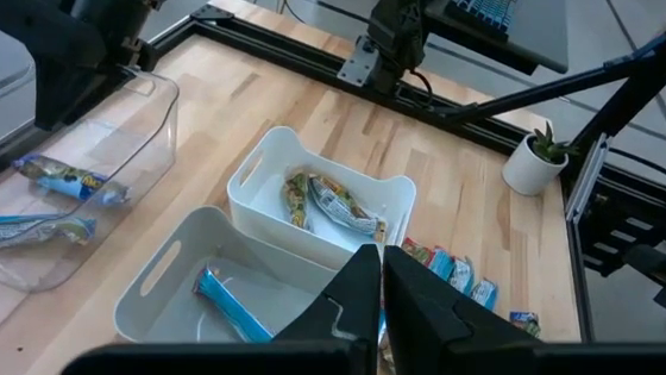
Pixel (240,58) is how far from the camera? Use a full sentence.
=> In this image, the depth of pixel (240,58) is roughly 0.697 metres.
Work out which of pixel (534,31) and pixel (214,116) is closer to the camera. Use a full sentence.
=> Of pixel (534,31) and pixel (214,116), the lower depth value goes to pixel (214,116).
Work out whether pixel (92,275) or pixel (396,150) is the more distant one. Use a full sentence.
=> Measured from the camera, the farther of pixel (92,275) and pixel (396,150) is pixel (396,150).
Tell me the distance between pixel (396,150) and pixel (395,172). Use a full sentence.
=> The vector from pixel (396,150) to pixel (395,172) has a length of 0.051 metres.
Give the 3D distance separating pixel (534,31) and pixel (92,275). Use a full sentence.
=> Pixel (92,275) lies at a distance from pixel (534,31) of about 1.004 metres.
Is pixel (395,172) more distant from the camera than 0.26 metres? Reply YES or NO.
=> YES
